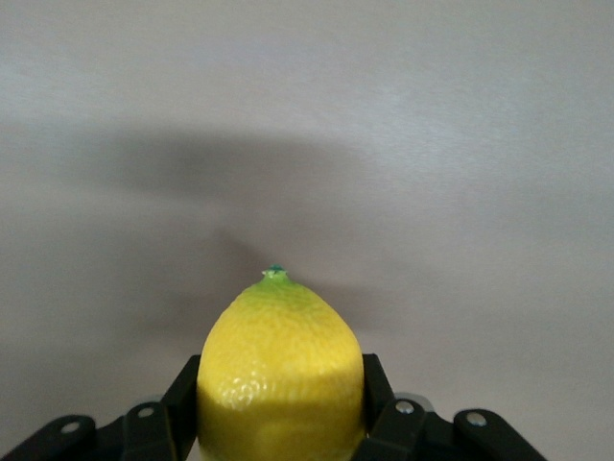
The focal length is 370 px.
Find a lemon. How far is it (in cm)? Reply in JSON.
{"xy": [280, 381], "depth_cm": 11.2}
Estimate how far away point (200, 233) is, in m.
0.20
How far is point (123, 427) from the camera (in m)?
0.10
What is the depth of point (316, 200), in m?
0.20
